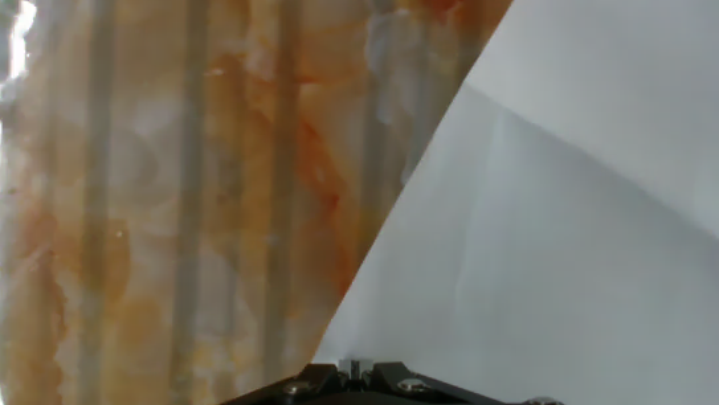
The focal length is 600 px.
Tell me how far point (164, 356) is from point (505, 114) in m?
0.18

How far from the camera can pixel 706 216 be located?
0.27m

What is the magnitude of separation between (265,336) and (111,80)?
129mm

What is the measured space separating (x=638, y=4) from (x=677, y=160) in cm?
7.1

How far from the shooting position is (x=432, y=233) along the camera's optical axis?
0.872 feet

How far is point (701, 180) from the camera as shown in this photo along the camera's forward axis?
0.27 meters

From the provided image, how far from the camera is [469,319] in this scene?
0.27 metres

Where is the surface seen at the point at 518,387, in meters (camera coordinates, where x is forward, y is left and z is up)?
(0.268, -0.071, -0.083)

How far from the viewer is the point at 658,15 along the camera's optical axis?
265mm

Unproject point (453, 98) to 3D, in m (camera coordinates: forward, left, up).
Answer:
(0.265, -0.042, 0.046)

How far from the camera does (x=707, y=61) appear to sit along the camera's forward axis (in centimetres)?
26.6

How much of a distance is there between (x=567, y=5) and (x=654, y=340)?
155 mm

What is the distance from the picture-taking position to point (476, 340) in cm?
26.7

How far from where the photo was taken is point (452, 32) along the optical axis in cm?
26.3

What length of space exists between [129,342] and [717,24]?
0.967 ft

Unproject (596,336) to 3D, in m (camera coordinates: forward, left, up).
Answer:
(0.269, -0.107, -0.061)

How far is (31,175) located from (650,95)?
0.27m

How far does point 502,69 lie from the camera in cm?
26.3
